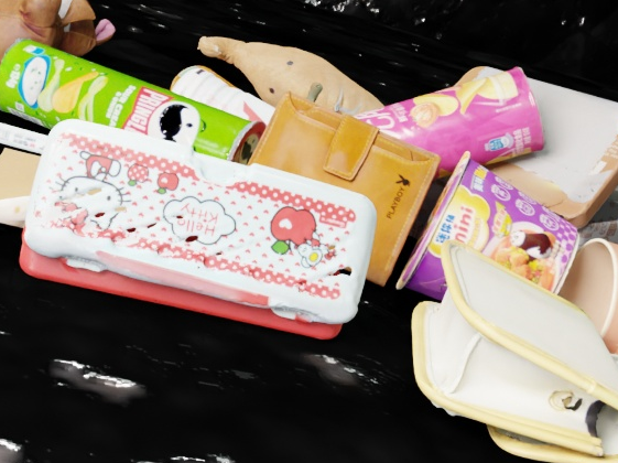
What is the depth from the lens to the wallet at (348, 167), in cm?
75.3
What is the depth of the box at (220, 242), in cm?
60.3
